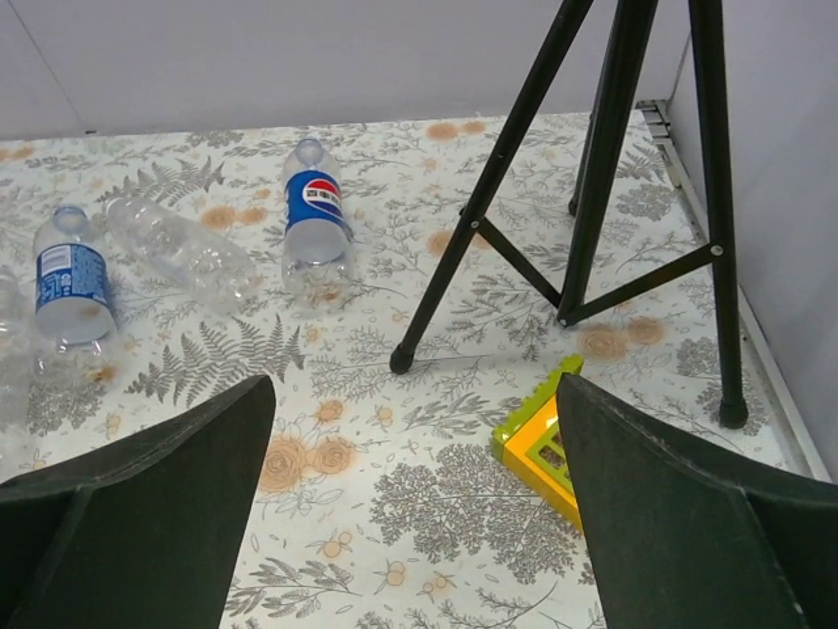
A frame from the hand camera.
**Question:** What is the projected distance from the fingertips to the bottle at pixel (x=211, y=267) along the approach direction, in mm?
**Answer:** 295

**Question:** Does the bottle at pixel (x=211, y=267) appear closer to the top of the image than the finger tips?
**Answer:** yes

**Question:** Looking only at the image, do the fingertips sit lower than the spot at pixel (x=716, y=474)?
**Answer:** no

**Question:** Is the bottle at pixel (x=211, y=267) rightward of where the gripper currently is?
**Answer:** no

